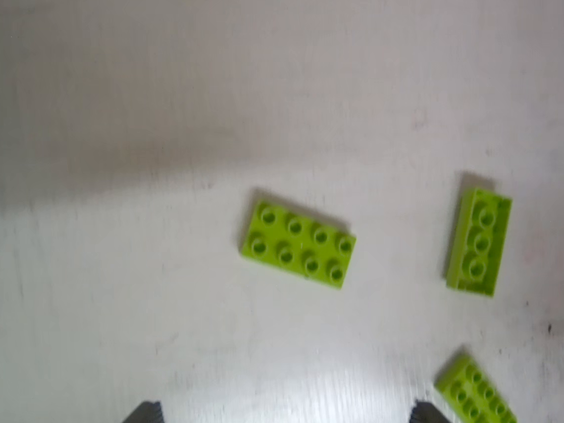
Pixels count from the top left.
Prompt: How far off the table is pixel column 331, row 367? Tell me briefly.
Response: Its height is 0.000 metres.

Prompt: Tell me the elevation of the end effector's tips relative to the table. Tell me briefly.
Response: I'd estimate 0.099 metres.

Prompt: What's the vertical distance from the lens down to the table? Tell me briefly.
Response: The camera is at 0.188 metres.

